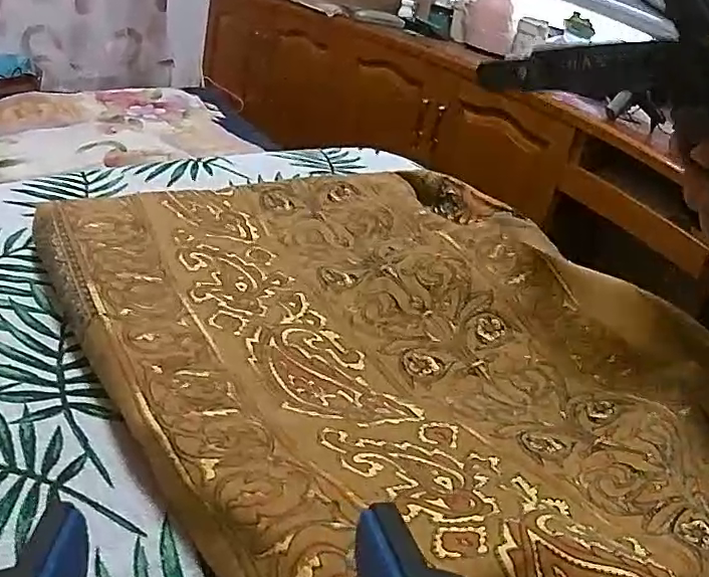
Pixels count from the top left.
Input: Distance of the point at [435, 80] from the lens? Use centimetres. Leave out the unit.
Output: 151.2
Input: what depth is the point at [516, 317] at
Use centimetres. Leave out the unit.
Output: 31.3
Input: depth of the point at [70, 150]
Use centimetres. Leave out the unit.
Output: 107.7
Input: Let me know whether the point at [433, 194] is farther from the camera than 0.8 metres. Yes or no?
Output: No
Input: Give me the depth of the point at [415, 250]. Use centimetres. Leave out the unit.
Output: 35.0
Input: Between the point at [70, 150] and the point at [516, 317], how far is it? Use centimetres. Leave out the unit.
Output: 102.2
